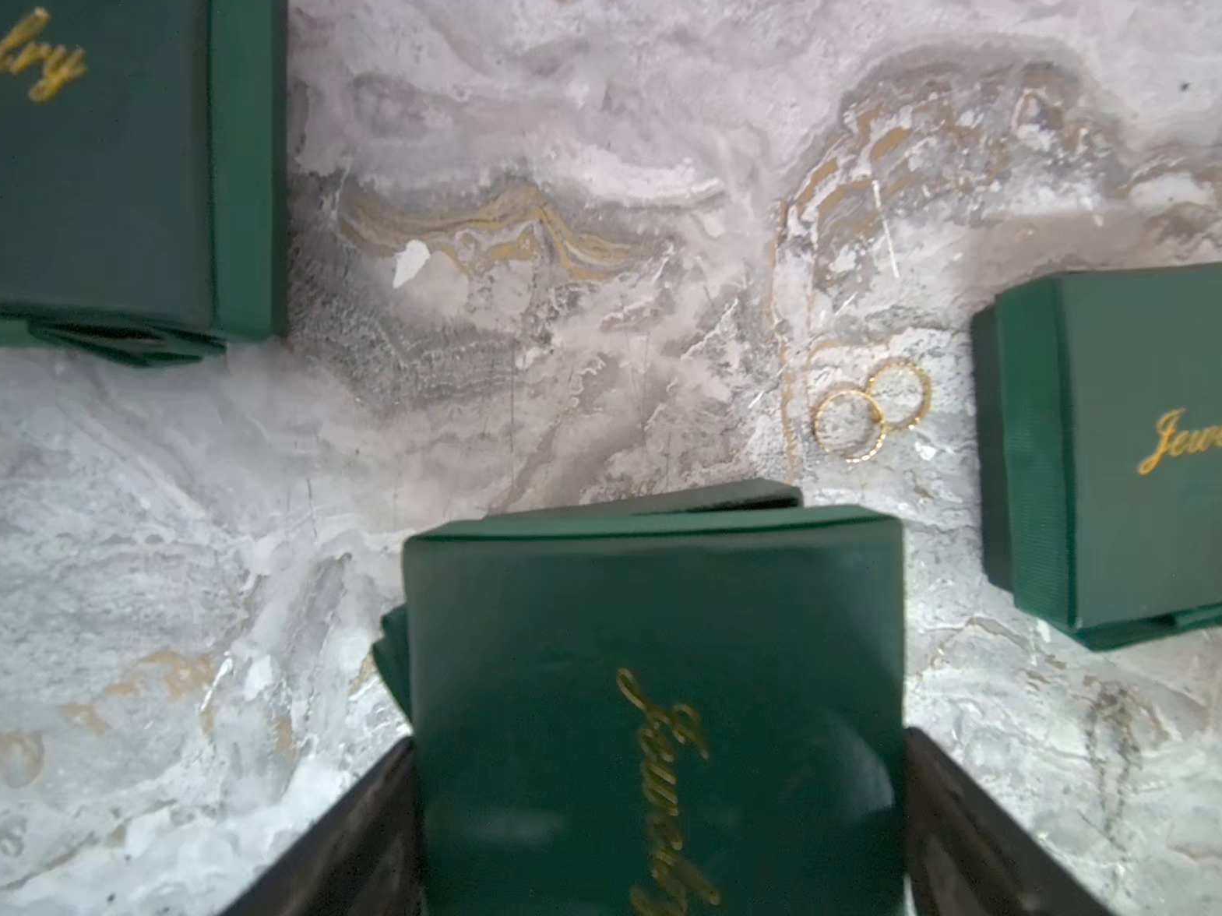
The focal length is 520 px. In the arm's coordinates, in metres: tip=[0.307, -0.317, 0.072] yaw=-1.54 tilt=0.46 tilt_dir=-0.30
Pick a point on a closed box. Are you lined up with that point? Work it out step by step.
Closed box: at (1170, 443)
Spot straight below the gripper: (665, 756)
Offset right in the image ≈ 0.132 m
Offset up in the image ≈ 0.051 m
Image right, in the arm's axes = (cos(yaw), sin(yaw)) = (cos(-1.54), sin(-1.54)) = (0.031, -1.000)
Image up, in the arm's axes = (-sin(yaw), cos(yaw)) = (1.000, 0.031)
Move = offset right · image right + offset up · image up = 0.132 · (0.031, -1.000) + 0.051 · (1.000, 0.031) = (0.055, -0.130) m
Target = tip + move = (0.307, -0.317) + (0.055, -0.130) = (0.362, -0.447) m
Length of the move = √(0.055² + (-0.130)²) = 0.141 m
Lined up (within 0.02 m)? 0.141 ≥ 0.02, so no
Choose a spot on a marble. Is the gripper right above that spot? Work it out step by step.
Marble: at (579, 144)
Spot straight below the gripper: (665, 756)
Offset right in the image ≈ -0.014 m
Offset up in the image ≈ 0.128 m
Image right, in the arm's axes = (cos(yaw), sin(yaw)) = (cos(-1.54), sin(-1.54)) = (0.031, -1.000)
Image up, in the arm's axes = (-sin(yaw), cos(yaw)) = (1.000, 0.031)
Move = offset right · image right + offset up · image up = -0.014 · (0.031, -1.000) + 0.128 · (1.000, 0.031) = (0.128, 0.018) m
Target = tip + move = (0.307, -0.317) + (0.128, 0.018) = (0.435, -0.299) m
Length of the move = √(0.128² + 0.018²) = 0.129 m
Lined up (within 0.02 m)? 0.129 ≥ 0.02, so no
